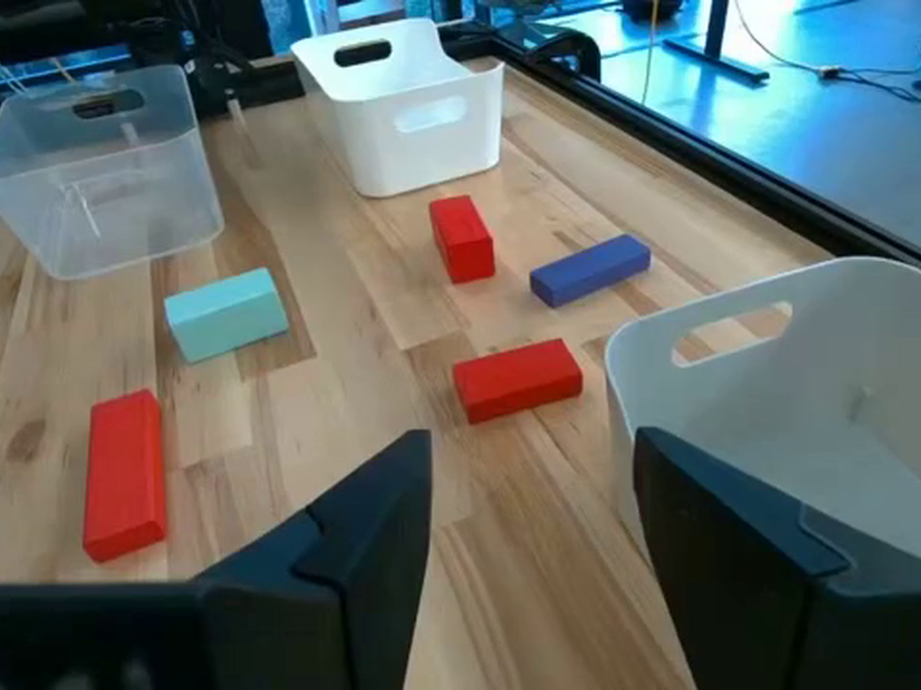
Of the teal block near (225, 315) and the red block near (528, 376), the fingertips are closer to the red block.
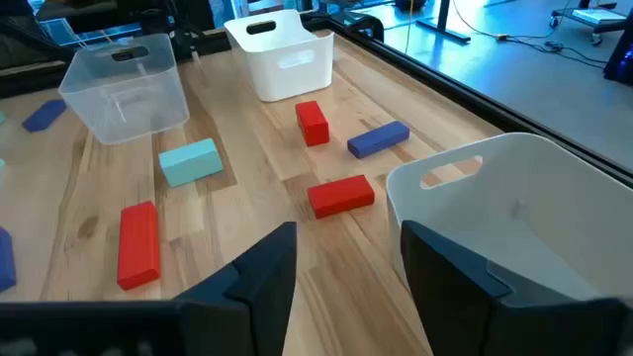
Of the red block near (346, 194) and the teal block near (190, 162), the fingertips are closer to the red block.
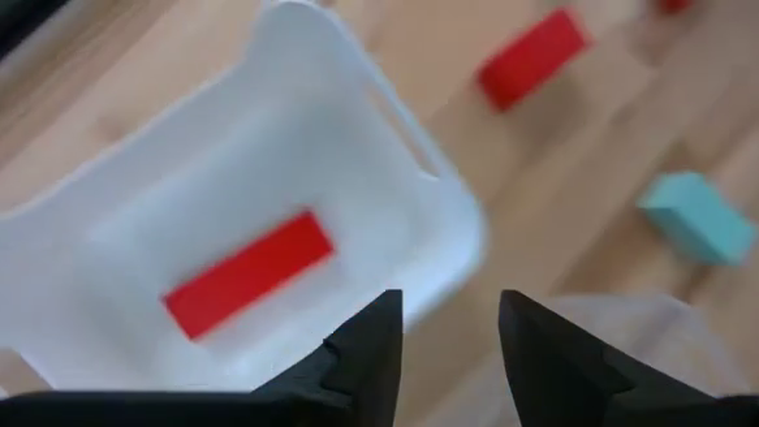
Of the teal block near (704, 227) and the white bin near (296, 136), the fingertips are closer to the white bin.
